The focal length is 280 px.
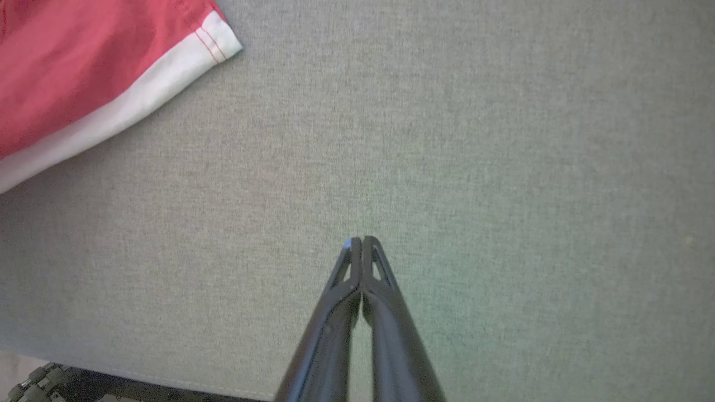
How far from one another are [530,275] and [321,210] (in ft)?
0.41

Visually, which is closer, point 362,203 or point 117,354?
point 362,203

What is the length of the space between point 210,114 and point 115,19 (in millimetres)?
82

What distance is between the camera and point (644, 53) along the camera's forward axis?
145 millimetres

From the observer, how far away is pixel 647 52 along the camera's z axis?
145 mm

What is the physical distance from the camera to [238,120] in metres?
0.16

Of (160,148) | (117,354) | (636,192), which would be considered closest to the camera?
(636,192)

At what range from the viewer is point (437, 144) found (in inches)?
6.03

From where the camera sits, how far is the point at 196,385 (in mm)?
189

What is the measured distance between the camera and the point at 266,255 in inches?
6.55

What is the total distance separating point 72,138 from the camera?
0.571 feet

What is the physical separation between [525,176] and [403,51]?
0.10 metres

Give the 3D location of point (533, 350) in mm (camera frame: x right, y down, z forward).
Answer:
(102, 74, 156)

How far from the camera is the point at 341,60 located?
0.516 ft

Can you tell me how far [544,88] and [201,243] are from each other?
219 millimetres

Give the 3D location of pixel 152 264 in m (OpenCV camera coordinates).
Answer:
(-0.132, 0.027, 0.175)

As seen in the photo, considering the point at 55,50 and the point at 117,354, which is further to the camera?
the point at 117,354
